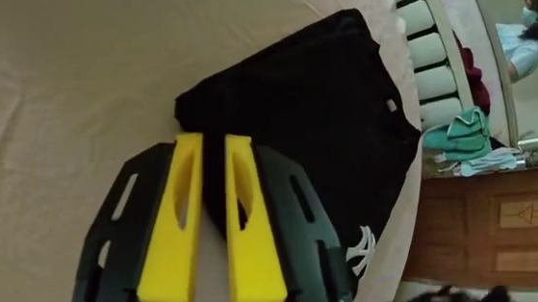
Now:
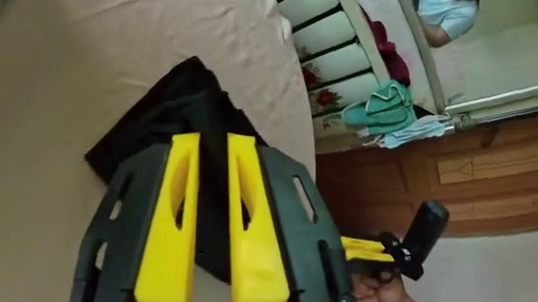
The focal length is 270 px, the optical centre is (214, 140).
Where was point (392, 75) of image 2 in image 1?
[475, 101]
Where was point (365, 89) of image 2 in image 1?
[449, 113]
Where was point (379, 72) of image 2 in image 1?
[464, 97]
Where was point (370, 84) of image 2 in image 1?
[454, 108]
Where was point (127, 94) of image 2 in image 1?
[310, 14]
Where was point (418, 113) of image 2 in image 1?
[493, 145]
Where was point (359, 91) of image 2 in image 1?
[443, 114]
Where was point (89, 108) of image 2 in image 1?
[282, 7]
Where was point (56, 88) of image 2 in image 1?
out of view
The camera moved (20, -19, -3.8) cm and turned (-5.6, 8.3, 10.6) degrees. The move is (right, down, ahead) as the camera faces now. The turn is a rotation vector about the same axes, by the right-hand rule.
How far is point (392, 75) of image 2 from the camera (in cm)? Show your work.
Match in image 1: (475, 101)
Lens distortion: too large to triangulate
Estimated depth ≈ 108.8 cm
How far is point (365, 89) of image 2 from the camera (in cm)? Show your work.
Match in image 1: (449, 113)
Lens distortion: too large to triangulate
Estimated depth ≈ 118.7 cm
